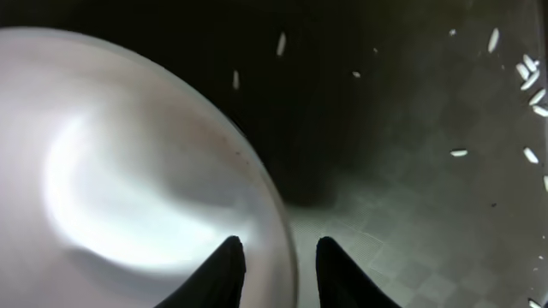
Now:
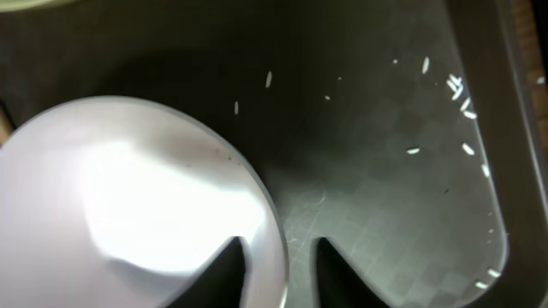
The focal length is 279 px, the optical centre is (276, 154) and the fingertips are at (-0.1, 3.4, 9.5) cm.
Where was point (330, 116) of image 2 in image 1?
[358, 100]
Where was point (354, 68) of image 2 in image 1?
[398, 36]
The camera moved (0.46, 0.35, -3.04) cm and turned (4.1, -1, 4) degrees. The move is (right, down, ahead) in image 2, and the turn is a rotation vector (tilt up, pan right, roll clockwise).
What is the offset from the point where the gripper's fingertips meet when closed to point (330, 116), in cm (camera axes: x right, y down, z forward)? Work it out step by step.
In image 1: (358, 100)
Lens distortion: small
Corrected for the turn = (358, 100) rotated by (-4.1, 1, -4) degrees = (359, 115)
Shift in x = 359 − 330 = 29 px
Pixels from centre = 359 − 276 = 83 px
Depth = (focal length × move right − pixels from centre × move ahead) ÷ shift = (279 × 0.46 − 83 × (-3.04)) ÷ 29 = (128.34 − (-252.32)) ÷ 29 = 380.66 ÷ 29 = 13.1 cm
Right of the camera = (x − centre x) × depth ÷ focal length = (330 − 276) × 13.1 ÷ 279 = 2.5 cm
Down from the camera = (y − centre y) × depth ÷ focal length = (116 − 154) × 13.1 ÷ 279 = -1.8 cm
From the fingertips = (right, down, depth) − fingertips = (2.5, -1.8, 13.1) − (-0.1, 3.4, 9.5) = (2.6, -5.2, 3.6) cm
Between the fingers? no
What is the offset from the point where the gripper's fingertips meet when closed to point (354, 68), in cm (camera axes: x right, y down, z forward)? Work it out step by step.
In image 1: (398, 36)
Lens distortion: small
Corrected for the turn = (398, 36) rotated by (-4.1, 1, -4) degrees = (393, 50)
Shift in x = 393 − 354 = 39 px
Pixels from centre = 393 − 276 = 117 px
Depth = (focal length × move right − pixels from centre × move ahead) ÷ shift = (279 × 0.46 − 117 × (-3.04)) ÷ 39 = (128.34 − (-355.68)) ÷ 39 = 484.02 ÷ 39 = 12.4 cm
Right of the camera = (x − centre x) × depth ÷ focal length = (354 − 276) × 12.4 ÷ 279 = 3.5 cm
Down from the camera = (y − centre y) × depth ÷ focal length = (68 − 154) × 12.4 ÷ 279 = -3.8 cm
From the fingertips = (right, down, depth) − fingertips = (3.5, -3.8, 12.4) − (-0.1, 3.4, 9.5) = (3.6, -7.2, 2.9) cm
Between the fingers? no
